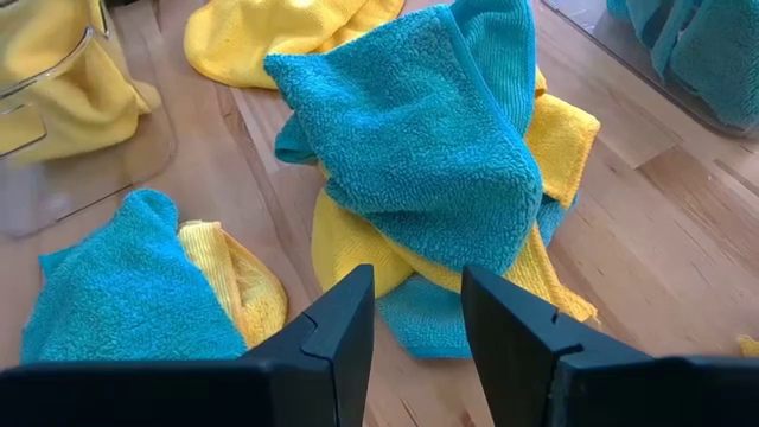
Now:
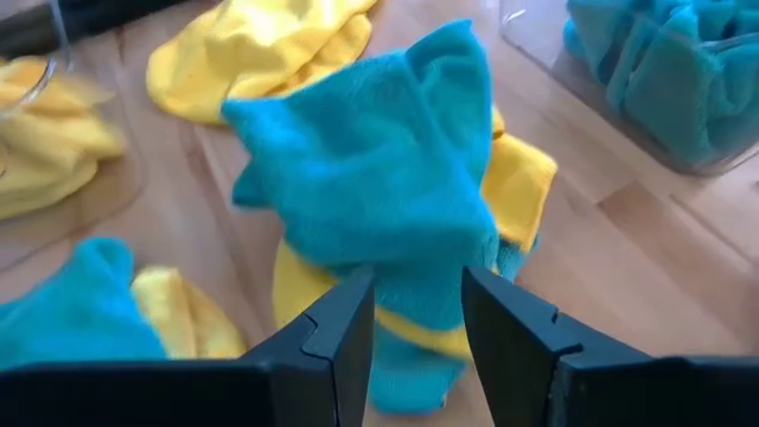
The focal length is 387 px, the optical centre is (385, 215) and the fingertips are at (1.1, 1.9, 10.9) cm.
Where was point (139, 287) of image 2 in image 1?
[185, 236]
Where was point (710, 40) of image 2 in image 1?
out of view
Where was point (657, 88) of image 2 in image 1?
[709, 45]
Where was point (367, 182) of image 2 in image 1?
[410, 132]
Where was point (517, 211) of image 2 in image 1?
[558, 167]
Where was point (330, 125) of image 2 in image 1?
[372, 78]
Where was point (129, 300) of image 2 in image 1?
[177, 247]
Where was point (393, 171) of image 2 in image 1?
[436, 122]
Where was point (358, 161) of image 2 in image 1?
[401, 113]
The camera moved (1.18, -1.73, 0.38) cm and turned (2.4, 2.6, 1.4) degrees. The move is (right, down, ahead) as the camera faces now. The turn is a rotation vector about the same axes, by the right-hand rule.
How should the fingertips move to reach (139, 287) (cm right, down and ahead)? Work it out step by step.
Same point in image 1: (185, 236)
Lens distortion: small
Without the rotation = (185, 236) rotated by (-2.4, -2.6, -1.4) degrees = (162, 258)
Disparity in y = 258 − 287 = -29 px
Pixels from centre = 258 − 215 = 43 px
Depth = (focal length × move down − pixels from centre × move ahead) / disparity = (387 × (-1.73) − 43 × 0.38) / (-29) = (-669.51 − 16.34) / (-29) = -685.85 / (-29) = 23.7 cm
Right of the camera ≈ -15.3 cm
Down from the camera ≈ 4.5 cm
From the fingertips = (right, down, depth) − fingertips = (-15.3, 4.5, 23.7) − (1.1, 1.9, 10.9) = (-16.4, 2.6, 12.8) cm
Between the fingers? no
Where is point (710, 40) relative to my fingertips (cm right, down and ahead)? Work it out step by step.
Same point in image 1: out of view, so can't triangulate
Depth ≈ 24.2 cm
Right of the camera ≈ 20.6 cm
Down from the camera ≈ -11.1 cm
From the fingertips = (right, down, depth) − fingertips = (20.6, -11.1, 24.2) − (1.1, 1.9, 10.9) = (19.5, -13.0, 13.3) cm
Between the fingers? no
